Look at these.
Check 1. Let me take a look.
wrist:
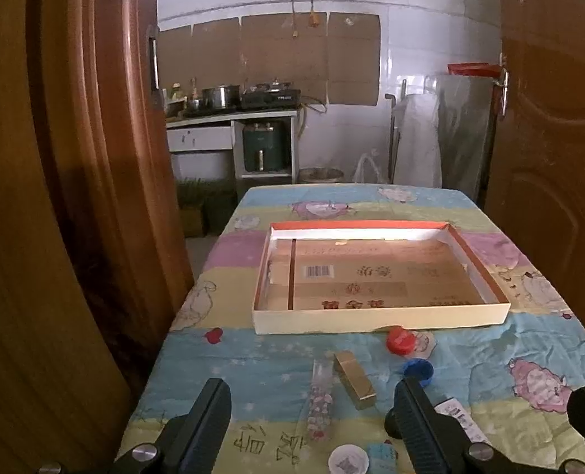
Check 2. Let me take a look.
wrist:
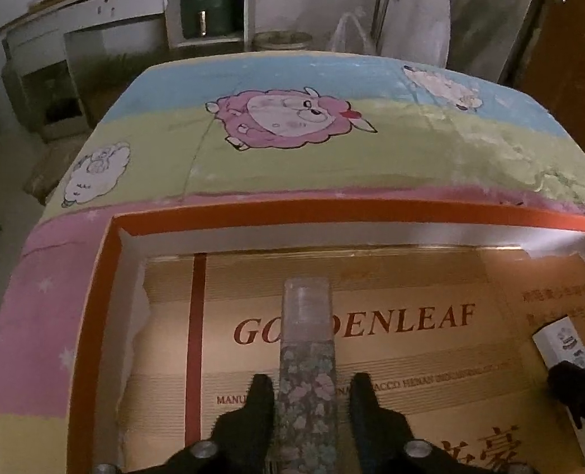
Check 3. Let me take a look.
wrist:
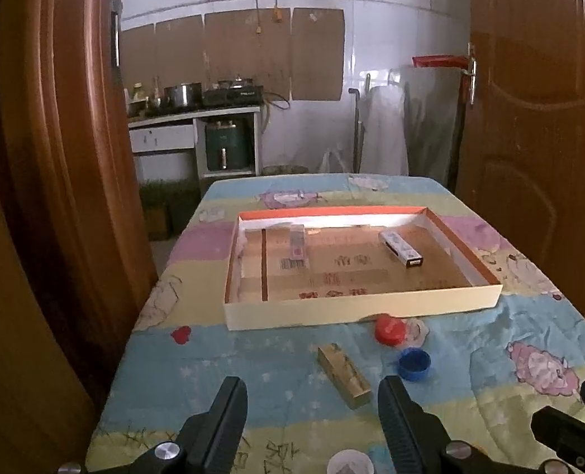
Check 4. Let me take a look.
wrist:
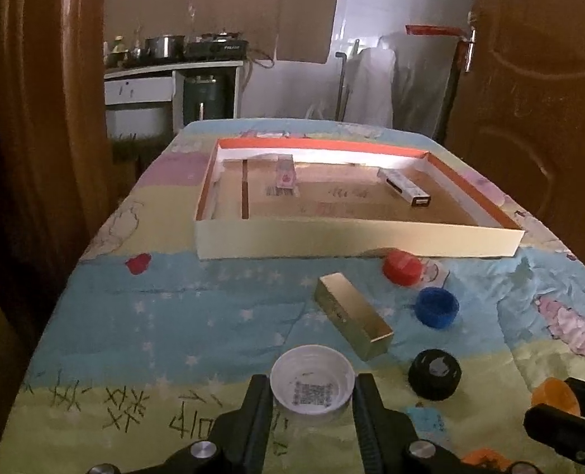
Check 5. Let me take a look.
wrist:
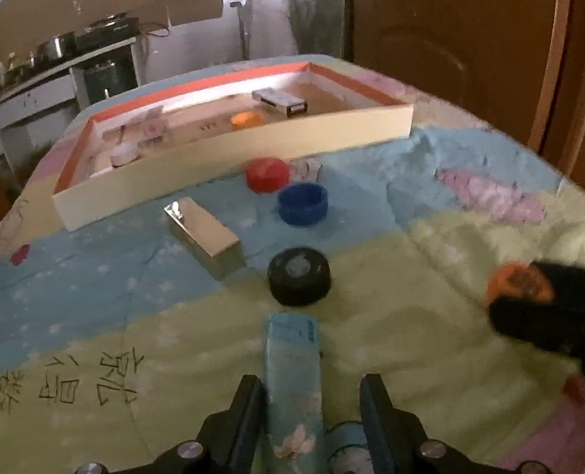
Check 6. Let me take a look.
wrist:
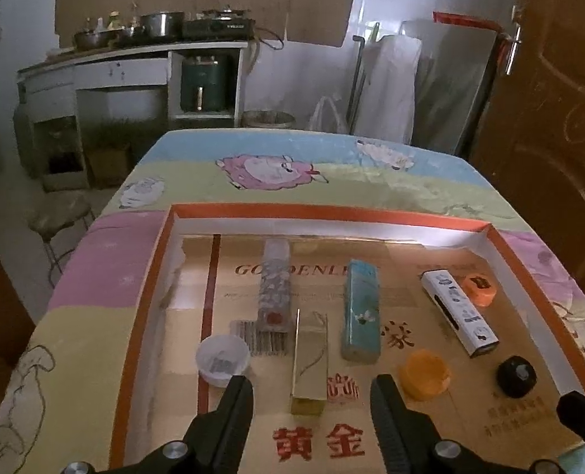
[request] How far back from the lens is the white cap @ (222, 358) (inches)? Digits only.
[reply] 7.1
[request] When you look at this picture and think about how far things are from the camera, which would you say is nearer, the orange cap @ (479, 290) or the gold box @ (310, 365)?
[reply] gold box
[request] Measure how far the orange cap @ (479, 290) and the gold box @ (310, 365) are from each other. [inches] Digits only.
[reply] 6.4
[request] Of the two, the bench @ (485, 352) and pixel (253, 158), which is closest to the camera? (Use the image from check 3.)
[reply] bench @ (485, 352)
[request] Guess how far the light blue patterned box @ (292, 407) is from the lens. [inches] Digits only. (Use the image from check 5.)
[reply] 4.2
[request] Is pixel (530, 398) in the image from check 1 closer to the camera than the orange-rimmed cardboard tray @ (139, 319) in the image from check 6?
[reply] no
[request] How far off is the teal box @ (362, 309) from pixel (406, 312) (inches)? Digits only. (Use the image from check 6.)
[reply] 1.6
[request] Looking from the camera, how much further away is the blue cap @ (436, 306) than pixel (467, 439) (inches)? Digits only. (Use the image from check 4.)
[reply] 3.2
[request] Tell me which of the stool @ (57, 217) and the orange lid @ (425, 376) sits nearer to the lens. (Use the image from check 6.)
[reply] orange lid
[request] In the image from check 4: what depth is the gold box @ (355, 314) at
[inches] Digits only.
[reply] 7.7
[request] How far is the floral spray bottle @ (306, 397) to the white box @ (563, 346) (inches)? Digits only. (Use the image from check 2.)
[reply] 5.0
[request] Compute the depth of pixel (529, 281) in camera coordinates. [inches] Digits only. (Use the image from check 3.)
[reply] 15.6
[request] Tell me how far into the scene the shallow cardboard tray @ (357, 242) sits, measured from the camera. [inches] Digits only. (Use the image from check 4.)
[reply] 10.5
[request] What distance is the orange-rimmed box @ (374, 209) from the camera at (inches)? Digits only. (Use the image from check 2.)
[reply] 6.1
